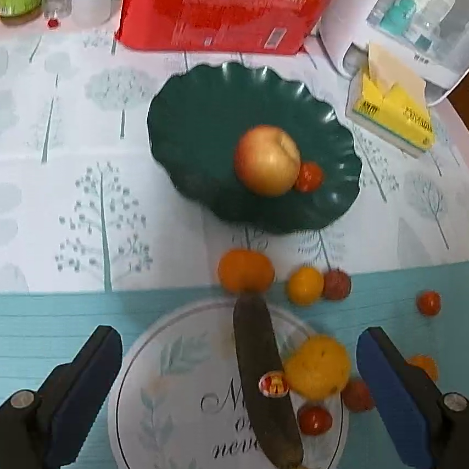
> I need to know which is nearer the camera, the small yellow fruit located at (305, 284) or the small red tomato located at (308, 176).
small yellow fruit
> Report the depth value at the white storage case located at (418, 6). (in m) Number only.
0.410
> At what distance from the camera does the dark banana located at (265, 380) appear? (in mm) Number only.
232
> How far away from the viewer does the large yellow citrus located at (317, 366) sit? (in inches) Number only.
9.2
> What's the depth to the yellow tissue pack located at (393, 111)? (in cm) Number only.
41.0
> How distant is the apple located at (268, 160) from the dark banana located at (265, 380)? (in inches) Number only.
7.1
